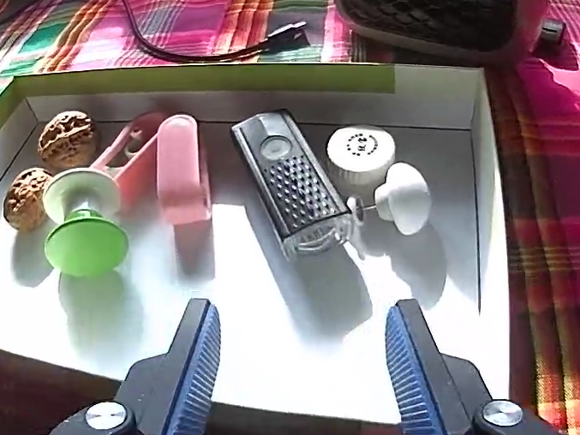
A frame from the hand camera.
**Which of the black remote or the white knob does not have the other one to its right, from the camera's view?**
the white knob

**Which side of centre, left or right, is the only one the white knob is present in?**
right

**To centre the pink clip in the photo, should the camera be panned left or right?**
left

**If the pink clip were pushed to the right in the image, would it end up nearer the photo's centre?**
yes

